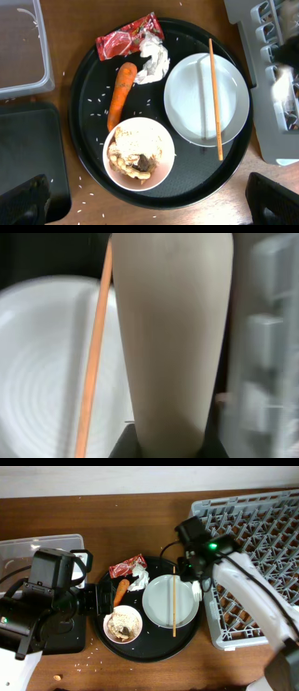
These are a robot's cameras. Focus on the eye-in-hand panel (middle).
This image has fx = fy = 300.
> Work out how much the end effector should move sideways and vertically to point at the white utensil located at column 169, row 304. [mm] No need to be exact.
2 millimeters right / 50 millimeters up
